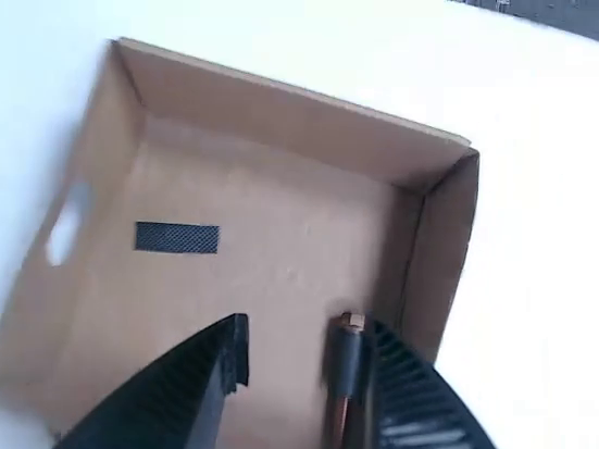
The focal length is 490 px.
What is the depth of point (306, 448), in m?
0.27
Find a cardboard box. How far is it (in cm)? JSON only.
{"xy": [340, 201], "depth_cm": 29.3}
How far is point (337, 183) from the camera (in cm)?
29.4
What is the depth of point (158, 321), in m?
0.28
